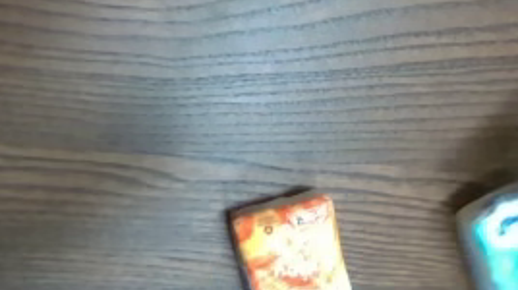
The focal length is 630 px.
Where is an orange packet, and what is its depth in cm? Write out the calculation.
Location: (285, 229)
Edge pixels: (246, 280), (340, 256)
Apparent size = √((340 − 246)² + (280 − 256)²) = 97 px
Real size ≈ 5.1 cm
Distance from the camera = focal length × real size ÷ apparent size = 630 × 5.1 ÷ 97 = 33.1 cm
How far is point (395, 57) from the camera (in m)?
0.36
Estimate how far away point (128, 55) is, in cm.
32.2
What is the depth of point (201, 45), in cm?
33.0
